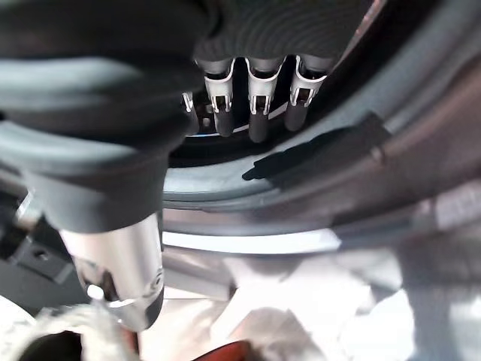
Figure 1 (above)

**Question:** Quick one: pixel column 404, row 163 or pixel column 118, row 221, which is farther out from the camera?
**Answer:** pixel column 404, row 163

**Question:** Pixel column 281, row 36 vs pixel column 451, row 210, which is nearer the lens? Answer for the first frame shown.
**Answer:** pixel column 281, row 36

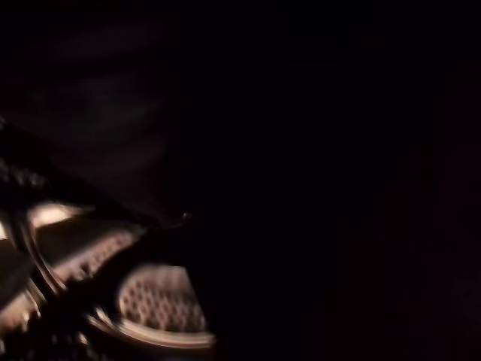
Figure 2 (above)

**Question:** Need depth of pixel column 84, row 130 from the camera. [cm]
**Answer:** 7.4

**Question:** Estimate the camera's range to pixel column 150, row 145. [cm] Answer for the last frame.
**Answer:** 7.8

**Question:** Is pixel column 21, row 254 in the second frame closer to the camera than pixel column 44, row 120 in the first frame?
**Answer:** No.

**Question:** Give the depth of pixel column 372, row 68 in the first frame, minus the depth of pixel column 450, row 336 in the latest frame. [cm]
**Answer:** 4.6

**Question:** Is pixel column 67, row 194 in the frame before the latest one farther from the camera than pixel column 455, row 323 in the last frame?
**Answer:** No.

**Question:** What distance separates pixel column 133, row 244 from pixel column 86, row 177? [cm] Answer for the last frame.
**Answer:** 3.9

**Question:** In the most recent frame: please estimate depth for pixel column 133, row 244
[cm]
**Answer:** 10.8

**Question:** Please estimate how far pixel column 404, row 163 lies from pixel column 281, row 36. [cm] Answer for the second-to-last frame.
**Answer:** 11.7

